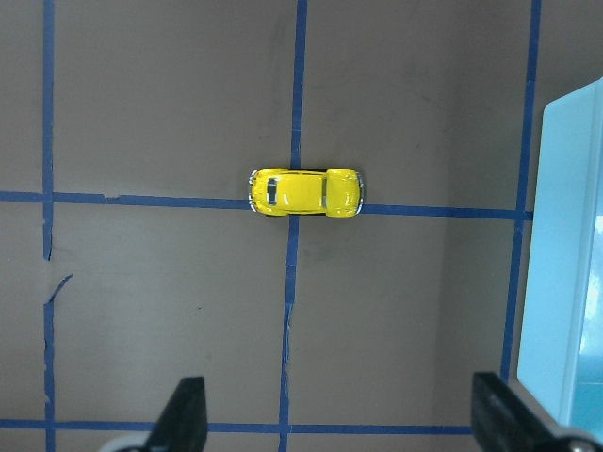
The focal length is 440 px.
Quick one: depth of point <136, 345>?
about 17.9 inches
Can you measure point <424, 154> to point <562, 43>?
about 7.0 inches
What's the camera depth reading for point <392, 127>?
about 17.3 inches
